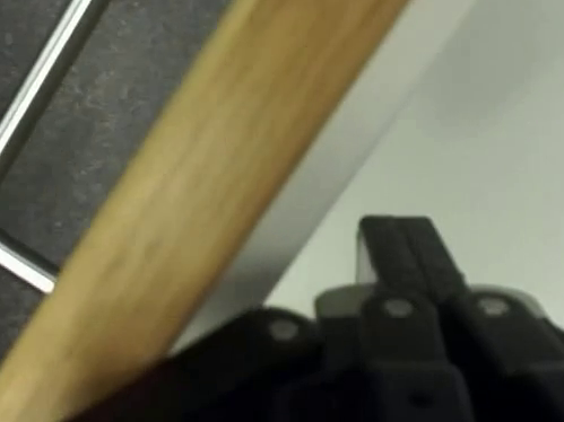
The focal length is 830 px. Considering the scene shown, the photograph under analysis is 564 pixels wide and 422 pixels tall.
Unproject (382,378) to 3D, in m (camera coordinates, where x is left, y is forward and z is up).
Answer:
(-0.012, 0.104, -0.020)

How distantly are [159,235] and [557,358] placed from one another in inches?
2.24

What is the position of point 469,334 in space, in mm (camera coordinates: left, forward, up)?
(-27, 125, -18)

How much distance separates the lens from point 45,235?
103.9cm

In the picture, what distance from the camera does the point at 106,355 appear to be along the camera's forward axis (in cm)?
12.4

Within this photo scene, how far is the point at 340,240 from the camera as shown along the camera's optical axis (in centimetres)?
25.4

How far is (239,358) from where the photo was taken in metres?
0.11

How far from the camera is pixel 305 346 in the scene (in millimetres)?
119

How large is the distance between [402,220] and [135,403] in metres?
0.08

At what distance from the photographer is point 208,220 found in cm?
11.9

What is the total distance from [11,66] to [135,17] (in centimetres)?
16.4

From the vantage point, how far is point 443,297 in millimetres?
137

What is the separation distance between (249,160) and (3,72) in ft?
3.08

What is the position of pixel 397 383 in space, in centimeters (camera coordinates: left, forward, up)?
(-1.4, 10.3, -2.1)

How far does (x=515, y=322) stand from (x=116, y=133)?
2.981 ft

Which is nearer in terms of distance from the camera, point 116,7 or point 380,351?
point 380,351

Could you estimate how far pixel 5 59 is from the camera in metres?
0.98

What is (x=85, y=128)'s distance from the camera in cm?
99.7
